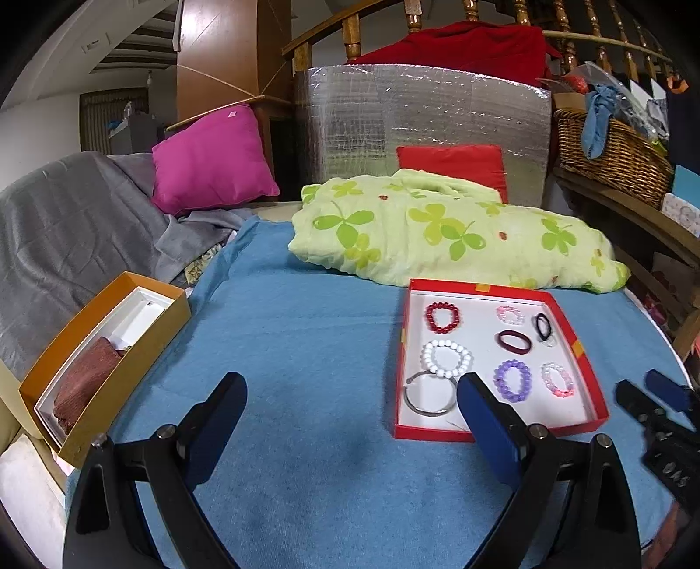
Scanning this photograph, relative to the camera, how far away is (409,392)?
28.6 cm

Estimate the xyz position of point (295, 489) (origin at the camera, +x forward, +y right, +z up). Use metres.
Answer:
(0.203, -0.051, -0.176)

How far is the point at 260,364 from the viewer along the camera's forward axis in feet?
1.101

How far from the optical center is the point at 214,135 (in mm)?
622

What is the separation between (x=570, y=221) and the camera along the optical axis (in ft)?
1.446

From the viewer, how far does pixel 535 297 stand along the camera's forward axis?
392mm

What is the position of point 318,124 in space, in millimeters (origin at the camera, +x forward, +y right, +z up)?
(880, -124, 689)

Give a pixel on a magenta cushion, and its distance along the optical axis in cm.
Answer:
(210, 158), 61.4 cm

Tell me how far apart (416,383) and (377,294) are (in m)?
0.200

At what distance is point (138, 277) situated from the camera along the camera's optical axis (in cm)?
41.9

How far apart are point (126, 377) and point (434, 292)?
1.658ft

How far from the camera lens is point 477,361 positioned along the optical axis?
1.020 ft

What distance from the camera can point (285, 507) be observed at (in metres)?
0.186

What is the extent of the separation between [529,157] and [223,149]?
3.546 ft

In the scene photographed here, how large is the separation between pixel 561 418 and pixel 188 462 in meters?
0.349

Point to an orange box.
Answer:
(105, 363)

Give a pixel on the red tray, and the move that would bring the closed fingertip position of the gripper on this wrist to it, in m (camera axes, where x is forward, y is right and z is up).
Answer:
(405, 341), offset (0.193, 0.068, -0.016)

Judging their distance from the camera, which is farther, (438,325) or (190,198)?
(190,198)

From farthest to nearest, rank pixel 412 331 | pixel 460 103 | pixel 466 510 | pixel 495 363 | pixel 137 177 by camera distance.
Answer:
pixel 460 103 > pixel 137 177 > pixel 412 331 > pixel 495 363 > pixel 466 510
